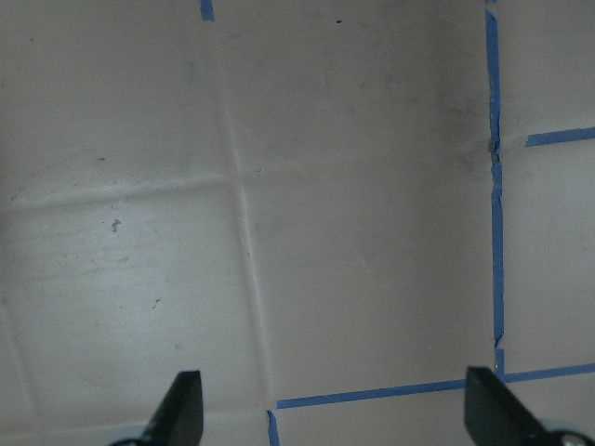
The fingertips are 9.9 in off the work surface.
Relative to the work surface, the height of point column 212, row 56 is 0.0 in.
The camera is 15.5 in above the work surface.
